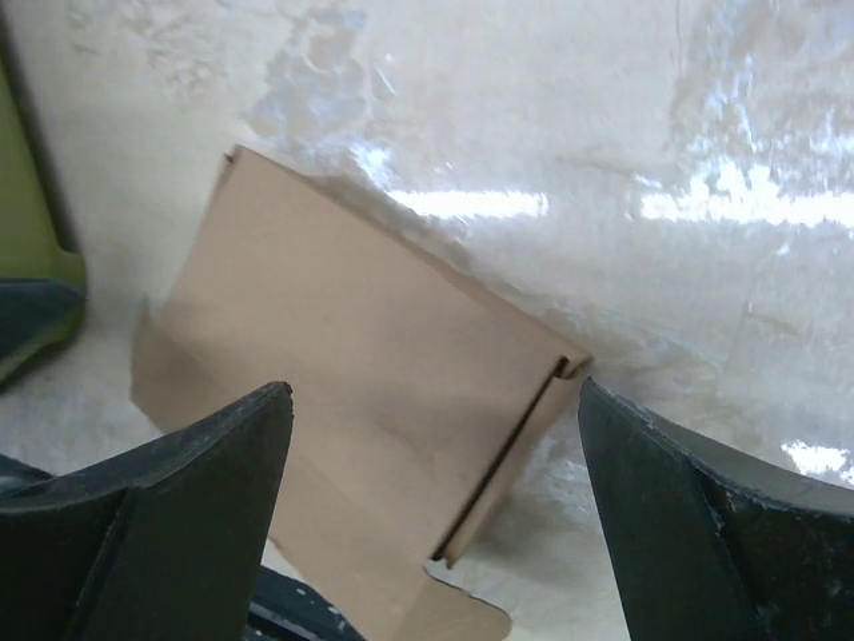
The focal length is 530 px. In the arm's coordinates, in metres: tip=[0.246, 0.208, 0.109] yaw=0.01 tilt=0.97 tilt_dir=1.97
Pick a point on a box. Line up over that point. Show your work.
Box: at (429, 386)
Spot straight below the gripper: (488, 379)
Offset right in the image: about -0.023 m
Offset up in the image: about -0.003 m
Image right, in the arm's axes = (cos(yaw), sin(yaw)) = (cos(0.01), sin(0.01)) = (1.000, 0.010)
Image up, in the arm's axes = (-sin(yaw), cos(yaw)) = (-0.010, 1.000)
Move = offset right * image right + offset up * image up = -0.023 * (1.000, 0.010) + (-0.003) * (-0.010, 1.000) = (-0.023, -0.003) m
Goal = tip + move = (0.246, 0.208) + (-0.023, -0.003) = (0.223, 0.205) m
Distance to move = sqrt((-0.023)^2 + (-0.003)^2) = 0.023 m
Lined up before the move (within 0.02 m)? 0.023 >= 0.02, so no
